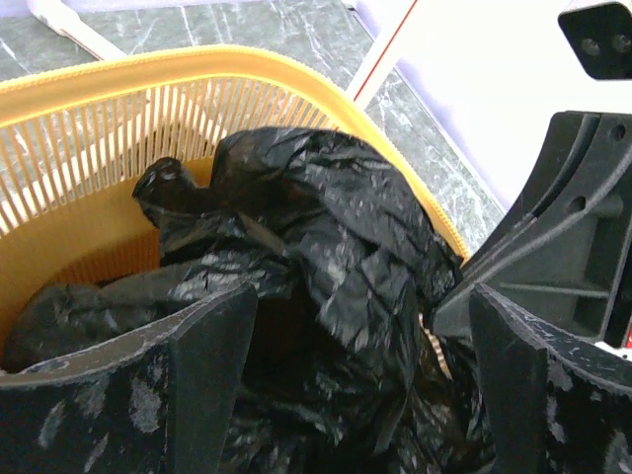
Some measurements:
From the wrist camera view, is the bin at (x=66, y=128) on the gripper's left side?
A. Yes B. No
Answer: A. Yes
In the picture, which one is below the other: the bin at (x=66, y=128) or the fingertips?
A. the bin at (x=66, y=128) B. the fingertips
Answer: B. the fingertips
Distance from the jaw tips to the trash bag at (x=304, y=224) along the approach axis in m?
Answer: 0.017 m
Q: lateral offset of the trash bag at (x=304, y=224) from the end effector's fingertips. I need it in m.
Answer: Left 0.020 m
